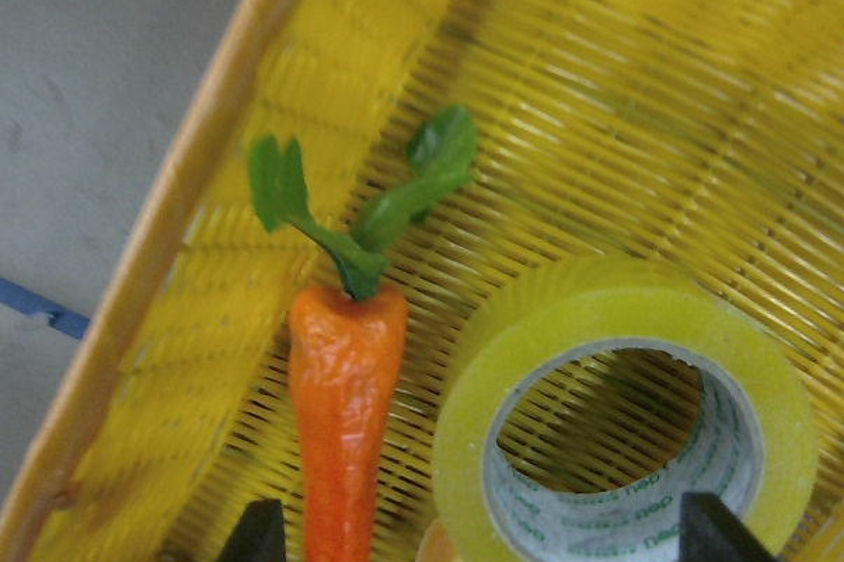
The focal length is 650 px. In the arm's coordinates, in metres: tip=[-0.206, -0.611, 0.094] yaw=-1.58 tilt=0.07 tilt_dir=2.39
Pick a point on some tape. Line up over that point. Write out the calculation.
Tape: pixel (553, 550)
Where the gripper would land: (476, 468)
Offset right in the image ≈ 0.024 m
Offset up in the image ≈ -0.033 m
Image right, in the arm's axes = (cos(yaw), sin(yaw)) = (cos(-1.58), sin(-1.58)) = (-0.009, -1.000)
Image up, in the arm's axes = (-sin(yaw), cos(yaw)) = (1.000, -0.009)
Move = offset right × image right + offset up × image up = 0.024 × (-0.009, -1.000) + (-0.033) × (1.000, -0.009) = (-0.033, -0.024) m
Goal = tip + move = (-0.206, -0.611) + (-0.033, -0.024) = (-0.239, -0.635) m
Distance to move = √((-0.033)² + (-0.024)²) = 0.041 m
Lined up before the move (within 0.02 m)? 0.041 ≥ 0.02, so no
